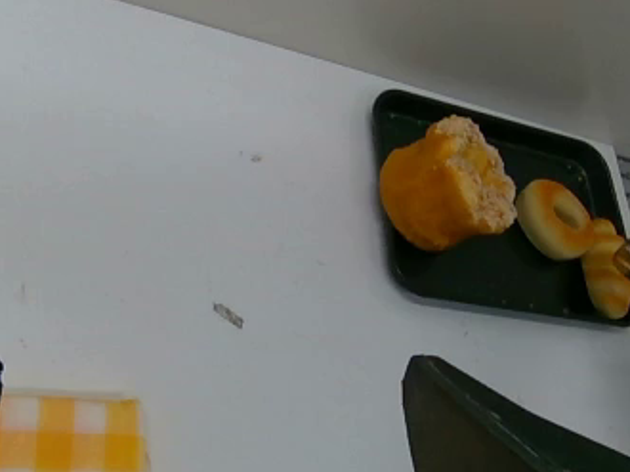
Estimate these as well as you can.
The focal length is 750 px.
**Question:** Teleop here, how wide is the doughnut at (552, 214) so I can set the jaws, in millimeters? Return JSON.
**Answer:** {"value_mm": 96}

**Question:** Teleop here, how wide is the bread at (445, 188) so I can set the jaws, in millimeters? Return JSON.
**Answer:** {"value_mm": 130}

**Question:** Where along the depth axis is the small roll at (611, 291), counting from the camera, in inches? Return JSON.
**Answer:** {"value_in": 32.2}

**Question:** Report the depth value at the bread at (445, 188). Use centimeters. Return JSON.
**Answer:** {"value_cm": 69.7}

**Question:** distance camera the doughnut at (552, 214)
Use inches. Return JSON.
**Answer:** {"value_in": 32.9}

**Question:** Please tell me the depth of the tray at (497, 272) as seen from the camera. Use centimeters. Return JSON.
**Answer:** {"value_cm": 80.5}

